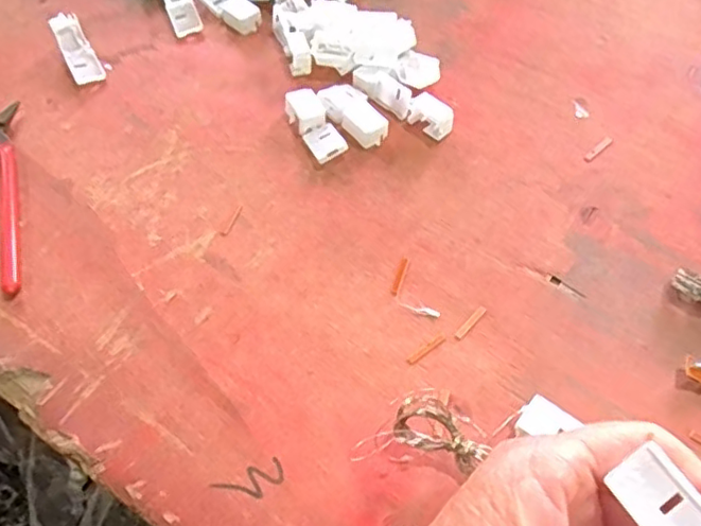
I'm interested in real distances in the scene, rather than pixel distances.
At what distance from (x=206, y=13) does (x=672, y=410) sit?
15.61 inches

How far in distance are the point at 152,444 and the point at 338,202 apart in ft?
0.527

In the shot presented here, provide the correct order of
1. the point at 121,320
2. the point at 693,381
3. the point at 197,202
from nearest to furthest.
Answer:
the point at 693,381 → the point at 121,320 → the point at 197,202

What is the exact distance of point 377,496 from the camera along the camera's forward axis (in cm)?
27.1

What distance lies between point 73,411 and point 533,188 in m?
0.265

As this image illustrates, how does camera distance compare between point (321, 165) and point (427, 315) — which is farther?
point (321, 165)

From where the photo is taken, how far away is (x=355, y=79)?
0.405 meters

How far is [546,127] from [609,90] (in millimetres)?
54

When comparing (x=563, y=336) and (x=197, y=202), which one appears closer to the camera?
(x=563, y=336)

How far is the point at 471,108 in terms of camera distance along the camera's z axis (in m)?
0.395

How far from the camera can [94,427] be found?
29.5 centimetres

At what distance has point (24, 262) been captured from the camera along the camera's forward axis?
35.1 centimetres

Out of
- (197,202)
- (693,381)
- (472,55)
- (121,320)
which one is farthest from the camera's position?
(472,55)

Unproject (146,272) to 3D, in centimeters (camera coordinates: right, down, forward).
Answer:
(-10.9, 0.5, 34.3)

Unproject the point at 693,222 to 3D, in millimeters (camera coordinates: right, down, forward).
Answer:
(184, -22, 341)

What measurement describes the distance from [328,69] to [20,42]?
9.01 inches

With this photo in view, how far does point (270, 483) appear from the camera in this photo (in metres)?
0.276

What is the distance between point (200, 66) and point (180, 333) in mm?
210

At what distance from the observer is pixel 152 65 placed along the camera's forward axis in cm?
44.5

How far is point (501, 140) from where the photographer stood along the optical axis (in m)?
0.380

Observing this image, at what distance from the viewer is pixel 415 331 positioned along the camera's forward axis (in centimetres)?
31.3

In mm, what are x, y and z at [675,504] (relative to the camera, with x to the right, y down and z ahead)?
(95, 70, 184)

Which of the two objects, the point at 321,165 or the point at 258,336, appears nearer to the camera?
the point at 258,336
